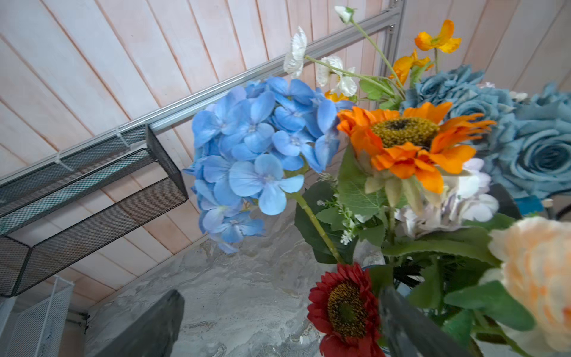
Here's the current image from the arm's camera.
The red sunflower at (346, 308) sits 22 cm from the camera.
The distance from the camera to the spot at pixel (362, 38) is 62 cm.
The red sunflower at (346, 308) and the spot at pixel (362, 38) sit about 70 cm from each other.
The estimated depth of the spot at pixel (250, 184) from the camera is 14 cm.
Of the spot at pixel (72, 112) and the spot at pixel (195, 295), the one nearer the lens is the spot at pixel (72, 112).
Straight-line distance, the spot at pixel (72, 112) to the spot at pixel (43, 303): 41 cm.
